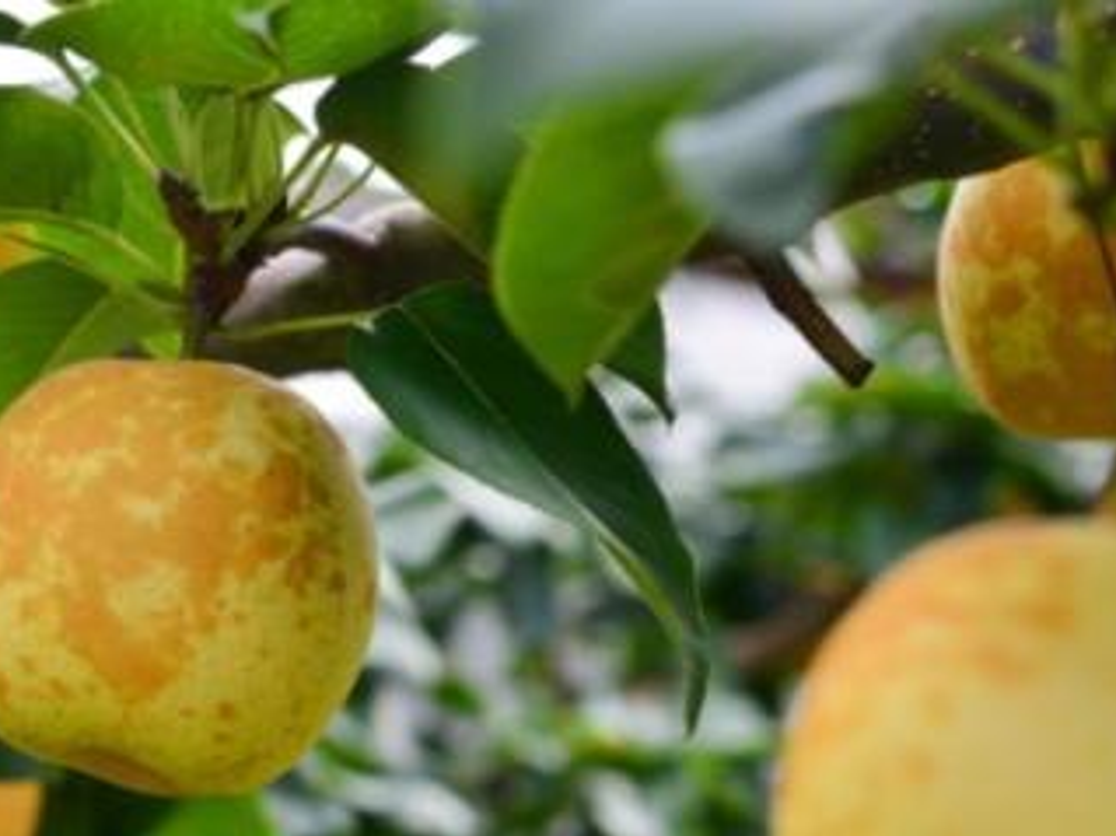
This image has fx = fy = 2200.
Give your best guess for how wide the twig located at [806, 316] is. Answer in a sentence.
The real-world width of the twig located at [806, 316] is close to 0.6 cm.

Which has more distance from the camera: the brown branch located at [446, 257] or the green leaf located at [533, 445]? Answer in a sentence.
Of the green leaf located at [533, 445] and the brown branch located at [446, 257], the one farther from the camera is the brown branch.

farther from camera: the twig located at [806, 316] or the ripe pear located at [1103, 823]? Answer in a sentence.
Of the pair the twig located at [806, 316] and the ripe pear located at [1103, 823], the one farther out is the twig.

